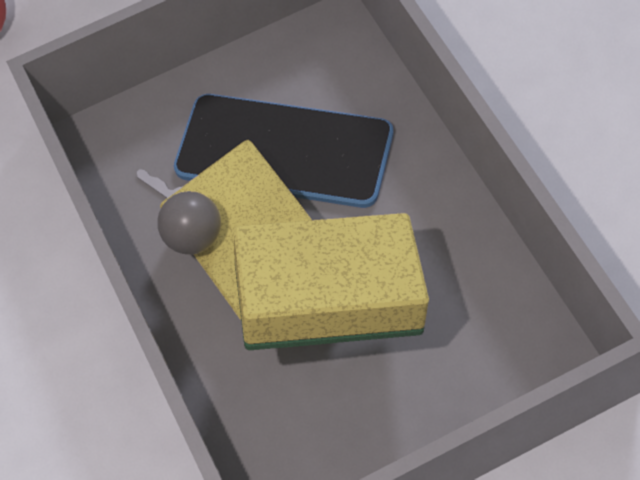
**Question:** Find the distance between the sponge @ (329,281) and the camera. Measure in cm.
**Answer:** About 75.9 cm.

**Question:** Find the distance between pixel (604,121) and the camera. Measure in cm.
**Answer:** About 90.3 cm.

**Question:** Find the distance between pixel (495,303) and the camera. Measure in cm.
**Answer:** About 84.2 cm.

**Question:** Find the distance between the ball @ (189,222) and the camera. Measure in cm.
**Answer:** About 80.3 cm.

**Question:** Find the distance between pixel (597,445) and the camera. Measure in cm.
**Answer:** About 79.4 cm.

